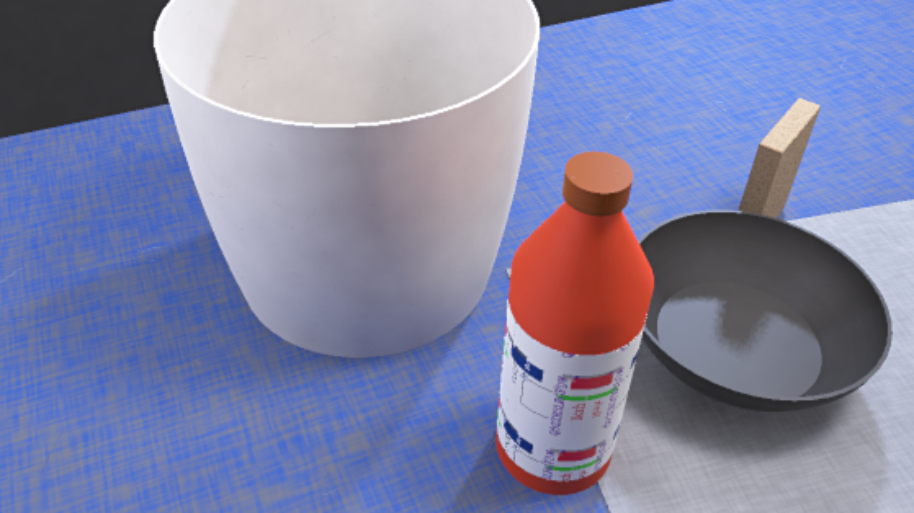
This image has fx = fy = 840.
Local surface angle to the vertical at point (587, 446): 0°
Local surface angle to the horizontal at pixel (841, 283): 63°
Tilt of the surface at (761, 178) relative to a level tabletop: 90°
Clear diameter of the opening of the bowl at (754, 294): 6.3 inches
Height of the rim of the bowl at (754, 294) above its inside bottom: 1.7 inches
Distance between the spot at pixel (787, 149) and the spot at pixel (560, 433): 10.7 inches
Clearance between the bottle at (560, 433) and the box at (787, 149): 7.6 inches
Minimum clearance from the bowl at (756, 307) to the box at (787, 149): 0.4 inches
